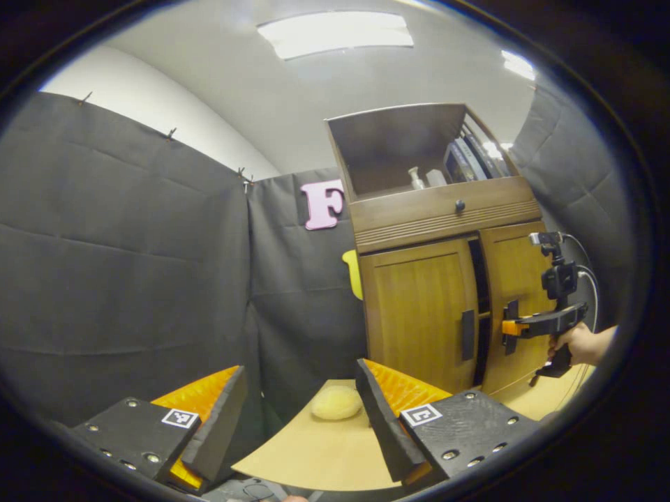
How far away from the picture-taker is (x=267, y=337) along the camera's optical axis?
1.105 metres

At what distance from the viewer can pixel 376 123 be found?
0.831 metres

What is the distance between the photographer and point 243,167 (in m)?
1.614

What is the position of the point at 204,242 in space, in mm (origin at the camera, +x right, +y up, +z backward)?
(-653, 49, -988)

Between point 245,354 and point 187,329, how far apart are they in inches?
13.89

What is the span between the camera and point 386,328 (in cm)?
53.3

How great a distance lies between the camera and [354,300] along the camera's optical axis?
118.0 centimetres

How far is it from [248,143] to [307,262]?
2445 mm

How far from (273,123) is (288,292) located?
2546mm

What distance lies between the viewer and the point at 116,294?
0.478m

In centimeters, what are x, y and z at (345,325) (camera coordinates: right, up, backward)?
(6.9, -45.1, -114.1)

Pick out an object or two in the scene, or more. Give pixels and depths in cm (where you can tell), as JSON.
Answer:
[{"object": "shoe cabinet", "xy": [444, 279], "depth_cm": 52.2}, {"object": "table", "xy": [312, 453]}]

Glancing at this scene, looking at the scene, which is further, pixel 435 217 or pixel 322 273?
pixel 322 273

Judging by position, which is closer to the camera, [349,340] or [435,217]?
[435,217]

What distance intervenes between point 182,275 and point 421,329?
935mm

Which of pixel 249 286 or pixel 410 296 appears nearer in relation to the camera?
pixel 410 296

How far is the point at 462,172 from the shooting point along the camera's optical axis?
0.749 m

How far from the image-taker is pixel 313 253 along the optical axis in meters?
1.278
